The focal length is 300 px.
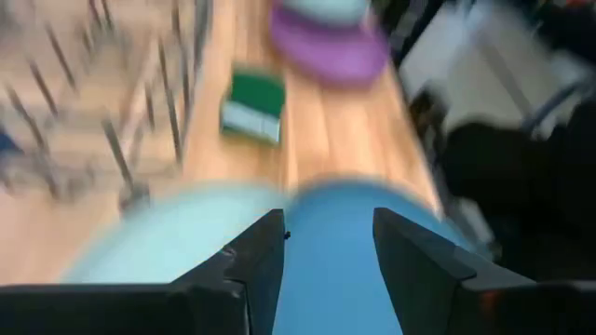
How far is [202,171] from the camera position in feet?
0.93

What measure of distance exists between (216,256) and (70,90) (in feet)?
0.99

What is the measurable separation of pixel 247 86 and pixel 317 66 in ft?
0.38

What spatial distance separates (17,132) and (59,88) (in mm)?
55

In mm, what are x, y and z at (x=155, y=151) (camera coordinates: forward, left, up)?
(279, 135, 18)

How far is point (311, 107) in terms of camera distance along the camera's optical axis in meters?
0.38

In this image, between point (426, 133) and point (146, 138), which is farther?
point (426, 133)

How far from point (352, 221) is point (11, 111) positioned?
1.034 ft

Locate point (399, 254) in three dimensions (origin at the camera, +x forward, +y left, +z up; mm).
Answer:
(83, -27, -23)

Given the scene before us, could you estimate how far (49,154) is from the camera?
0.24m

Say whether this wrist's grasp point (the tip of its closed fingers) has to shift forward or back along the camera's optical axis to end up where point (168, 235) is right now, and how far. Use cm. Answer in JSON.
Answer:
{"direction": "forward", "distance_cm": 13.6}

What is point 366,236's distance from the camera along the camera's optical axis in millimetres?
296

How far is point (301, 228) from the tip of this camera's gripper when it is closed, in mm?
167

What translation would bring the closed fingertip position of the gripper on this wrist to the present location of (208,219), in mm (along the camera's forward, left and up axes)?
(154, 91, -24)

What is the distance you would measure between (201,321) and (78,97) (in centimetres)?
32.1

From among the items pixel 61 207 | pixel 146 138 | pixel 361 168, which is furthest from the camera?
pixel 361 168

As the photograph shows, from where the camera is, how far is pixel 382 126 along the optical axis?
0.40 meters

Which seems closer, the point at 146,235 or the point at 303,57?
the point at 146,235

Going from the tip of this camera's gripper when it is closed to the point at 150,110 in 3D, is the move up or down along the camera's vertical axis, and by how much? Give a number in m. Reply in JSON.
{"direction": "up", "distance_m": 0.079}

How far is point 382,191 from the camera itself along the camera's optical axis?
329 mm

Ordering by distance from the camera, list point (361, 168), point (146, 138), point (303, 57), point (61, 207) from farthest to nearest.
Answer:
1. point (303, 57)
2. point (361, 168)
3. point (146, 138)
4. point (61, 207)

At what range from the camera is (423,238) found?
0.259 ft

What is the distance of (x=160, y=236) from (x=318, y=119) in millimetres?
219

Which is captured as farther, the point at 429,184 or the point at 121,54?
the point at 429,184

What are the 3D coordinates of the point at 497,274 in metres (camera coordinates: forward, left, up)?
(0.061, -0.040, -0.021)

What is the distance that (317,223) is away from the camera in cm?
28.2

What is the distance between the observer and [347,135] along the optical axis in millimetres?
372
